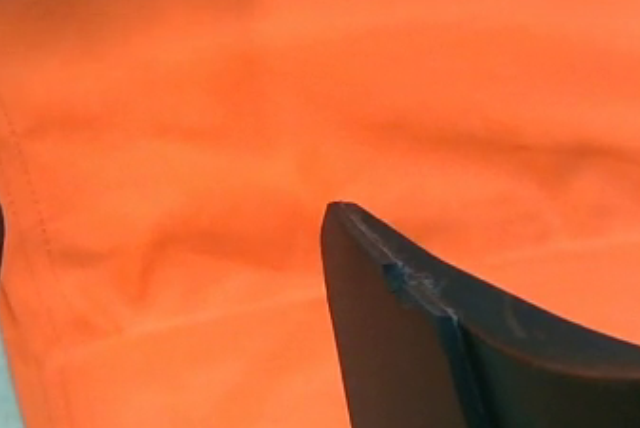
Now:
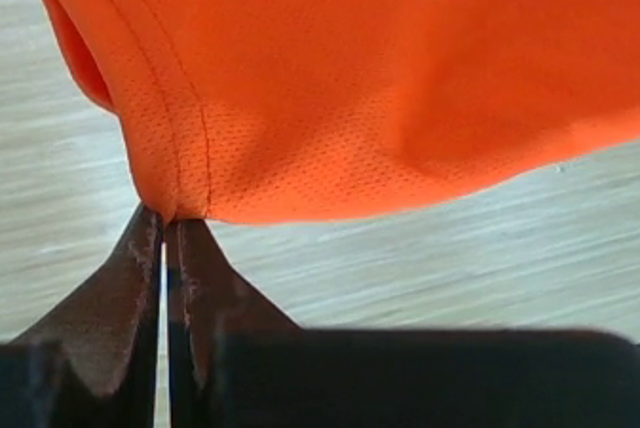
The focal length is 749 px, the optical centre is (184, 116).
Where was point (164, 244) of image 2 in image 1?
on the gripper
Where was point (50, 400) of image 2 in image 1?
on the gripper
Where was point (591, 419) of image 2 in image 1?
on the gripper
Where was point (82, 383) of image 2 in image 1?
on the gripper
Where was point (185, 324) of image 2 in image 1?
on the gripper
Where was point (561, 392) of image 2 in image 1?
on the gripper
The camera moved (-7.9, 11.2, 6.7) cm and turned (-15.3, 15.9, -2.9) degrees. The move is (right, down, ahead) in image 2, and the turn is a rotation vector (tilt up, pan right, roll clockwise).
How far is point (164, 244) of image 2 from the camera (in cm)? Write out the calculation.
In image 1: it moves with the camera, so can't triangulate
Depth ≈ 11.7 cm
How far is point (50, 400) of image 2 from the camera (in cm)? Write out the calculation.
In image 1: it moves with the camera, so can't triangulate
Depth ≈ 3.3 cm
